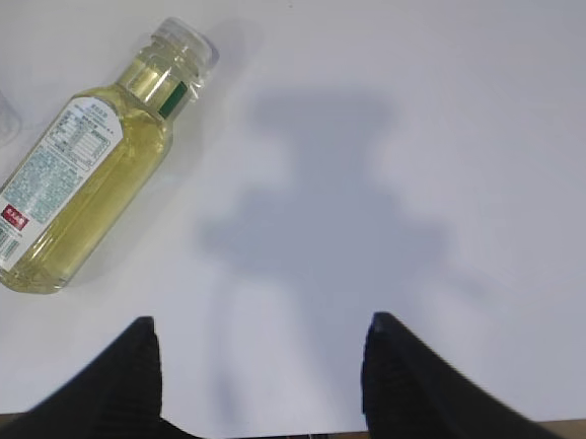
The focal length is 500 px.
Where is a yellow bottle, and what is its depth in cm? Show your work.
Location: (106, 141)
Endpoints: (54, 121), (139, 188)
Size in pixels = sqrt((139 - 54)**2 + (188 - 121)**2) = 108 px
Actual size ~ 6.9 cm
Distance from the camera = focal length * actual size / size in pixels = 500 * 6.9 / 108 = 31.9 cm
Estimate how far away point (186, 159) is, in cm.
36.9
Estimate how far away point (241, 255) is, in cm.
35.3
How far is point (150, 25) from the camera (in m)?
0.389
